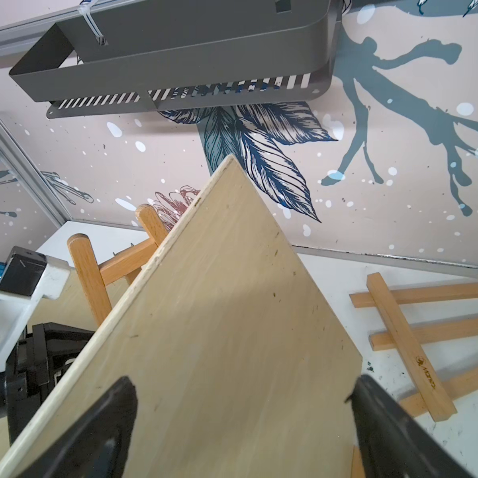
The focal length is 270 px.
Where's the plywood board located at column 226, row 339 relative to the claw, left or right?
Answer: left
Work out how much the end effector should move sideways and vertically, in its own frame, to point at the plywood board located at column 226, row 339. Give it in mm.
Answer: left: 13, down: 47
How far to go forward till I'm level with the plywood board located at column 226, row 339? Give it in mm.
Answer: 66
